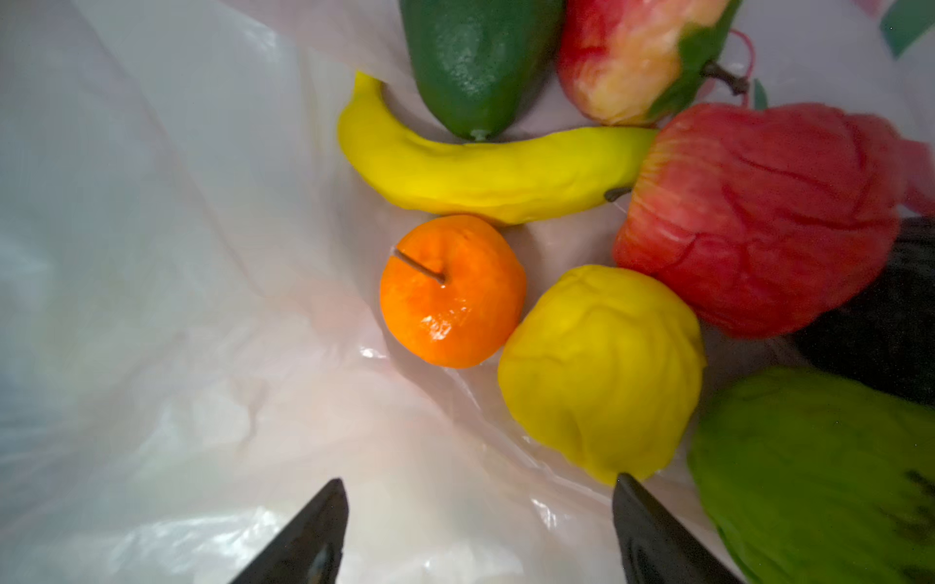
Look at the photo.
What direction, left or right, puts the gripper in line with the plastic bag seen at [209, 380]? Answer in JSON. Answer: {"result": "left"}
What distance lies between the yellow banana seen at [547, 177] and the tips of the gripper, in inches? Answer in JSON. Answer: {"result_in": 4.3}
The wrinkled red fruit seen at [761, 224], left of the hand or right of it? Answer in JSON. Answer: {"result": "right"}
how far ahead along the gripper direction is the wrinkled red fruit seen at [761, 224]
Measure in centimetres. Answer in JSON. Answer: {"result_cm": 3.3}
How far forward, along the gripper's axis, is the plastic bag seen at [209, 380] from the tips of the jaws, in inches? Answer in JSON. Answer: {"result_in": 3.7}
